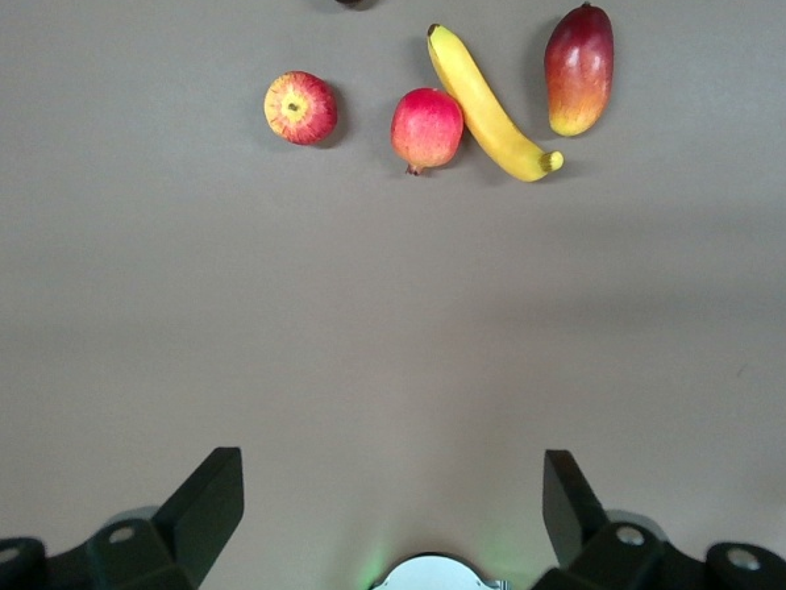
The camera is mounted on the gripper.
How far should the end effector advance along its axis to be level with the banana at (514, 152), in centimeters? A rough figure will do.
~37 centimeters.
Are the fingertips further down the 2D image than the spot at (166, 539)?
No.
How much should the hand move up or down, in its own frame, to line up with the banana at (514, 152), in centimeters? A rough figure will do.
16 centimeters up.
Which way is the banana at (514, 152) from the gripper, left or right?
Right.
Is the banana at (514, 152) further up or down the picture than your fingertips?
Up.
